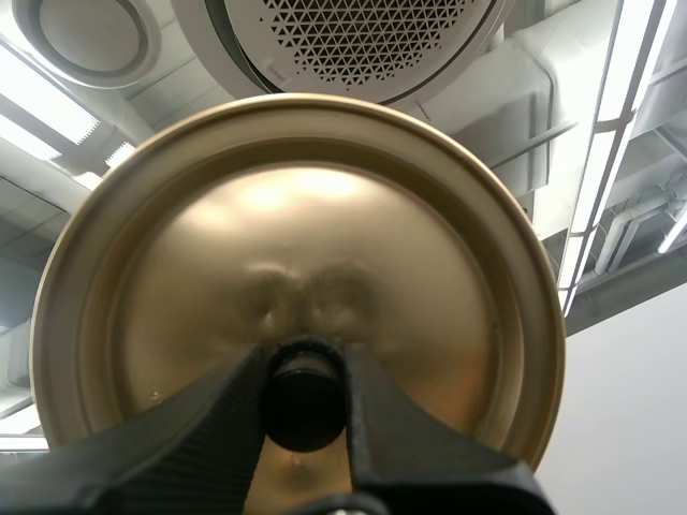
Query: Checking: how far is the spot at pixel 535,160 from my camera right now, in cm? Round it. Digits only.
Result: 270
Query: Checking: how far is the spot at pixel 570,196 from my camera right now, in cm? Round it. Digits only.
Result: 330
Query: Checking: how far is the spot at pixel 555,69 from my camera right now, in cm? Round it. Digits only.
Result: 222
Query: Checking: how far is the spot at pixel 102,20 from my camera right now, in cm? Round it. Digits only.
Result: 113
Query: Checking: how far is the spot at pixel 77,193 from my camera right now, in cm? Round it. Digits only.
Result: 242
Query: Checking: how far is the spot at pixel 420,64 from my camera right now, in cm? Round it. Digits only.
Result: 140
